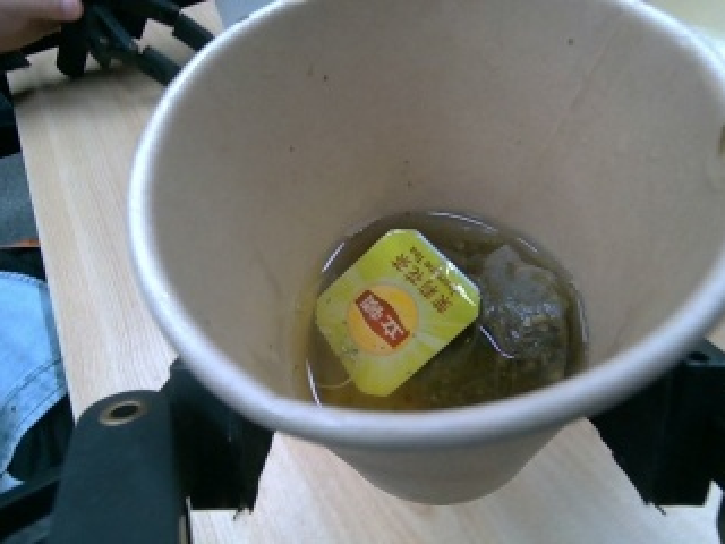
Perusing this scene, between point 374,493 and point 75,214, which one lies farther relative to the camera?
point 75,214

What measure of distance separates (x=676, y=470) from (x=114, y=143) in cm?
43.4

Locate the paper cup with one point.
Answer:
(449, 227)

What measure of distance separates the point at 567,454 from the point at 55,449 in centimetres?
28.4

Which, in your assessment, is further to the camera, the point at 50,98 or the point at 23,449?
the point at 50,98

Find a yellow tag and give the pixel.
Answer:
(393,309)

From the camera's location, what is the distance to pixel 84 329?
10.93 inches

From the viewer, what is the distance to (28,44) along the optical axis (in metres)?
0.443

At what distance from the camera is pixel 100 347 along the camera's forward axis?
0.268 m

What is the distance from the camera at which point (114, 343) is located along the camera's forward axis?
0.269m

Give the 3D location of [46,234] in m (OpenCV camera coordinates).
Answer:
(-0.212, -0.025, 0.337)

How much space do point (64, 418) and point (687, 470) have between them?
13.12 inches

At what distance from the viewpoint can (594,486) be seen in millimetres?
192

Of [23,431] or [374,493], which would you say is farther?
[23,431]

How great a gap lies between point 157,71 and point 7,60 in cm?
13.7

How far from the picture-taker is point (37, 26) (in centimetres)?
42.6

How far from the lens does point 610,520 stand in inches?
7.24

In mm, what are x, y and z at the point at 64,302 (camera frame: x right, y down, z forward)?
(-174, 18, 294)

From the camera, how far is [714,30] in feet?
0.631

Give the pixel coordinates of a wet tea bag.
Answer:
(522,316)
